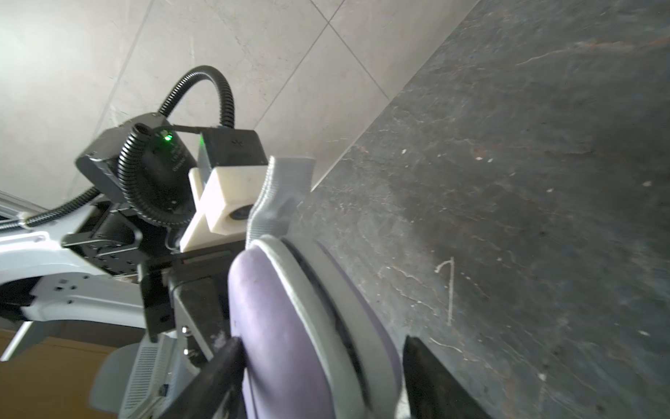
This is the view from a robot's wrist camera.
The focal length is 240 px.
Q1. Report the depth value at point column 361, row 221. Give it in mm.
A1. 428 mm

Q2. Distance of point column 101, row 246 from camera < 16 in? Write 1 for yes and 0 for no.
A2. 1

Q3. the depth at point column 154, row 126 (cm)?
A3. 16.9 cm

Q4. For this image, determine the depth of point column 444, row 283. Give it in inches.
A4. 11.2 in

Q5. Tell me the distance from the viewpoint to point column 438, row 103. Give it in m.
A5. 0.417 m

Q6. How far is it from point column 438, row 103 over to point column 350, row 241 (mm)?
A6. 264 mm

